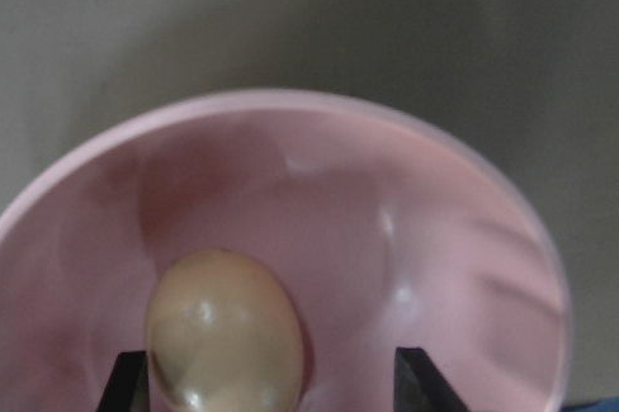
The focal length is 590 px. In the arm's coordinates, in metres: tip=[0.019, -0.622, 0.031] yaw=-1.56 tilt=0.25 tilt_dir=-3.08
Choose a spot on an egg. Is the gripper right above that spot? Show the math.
Egg: pixel (225, 345)
Going straight down, the gripper lands at: (268, 378)
Error right in the picture ≈ -0.012 m
Error up in the picture ≈ 0.016 m
Picture right, in the arm's axes = (cos(yaw), sin(yaw)) = (cos(-1.56), sin(-1.56)) = (0.011, -1.000)
Picture up, in the arm's axes = (-sin(yaw), cos(yaw)) = (1.000, 0.011)
Move = error right × picture right + error up × picture up = -0.012 × (0.011, -1.000) + 0.016 × (1.000, 0.011) = (0.016, 0.012) m
Target = tip + move = (0.019, -0.622) + (0.016, 0.012) = (0.035, -0.610) m
Distance to move = √(0.016² + 0.012²) = 0.02000 m
Lined up (within 0.02 m)? 0.02000 ≥ 0.02, so no
